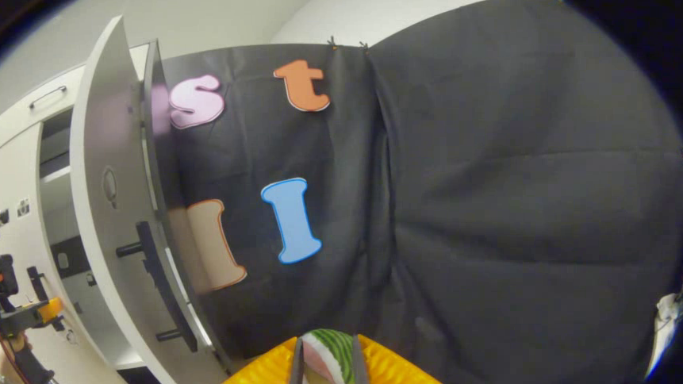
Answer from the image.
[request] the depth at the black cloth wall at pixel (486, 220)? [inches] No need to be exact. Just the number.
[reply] 21
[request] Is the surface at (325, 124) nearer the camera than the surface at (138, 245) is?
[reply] nope
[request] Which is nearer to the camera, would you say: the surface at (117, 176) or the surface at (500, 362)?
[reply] surface at (117, 176)
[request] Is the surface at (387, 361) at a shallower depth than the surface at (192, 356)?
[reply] yep
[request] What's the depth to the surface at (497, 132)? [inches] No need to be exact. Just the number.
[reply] 19
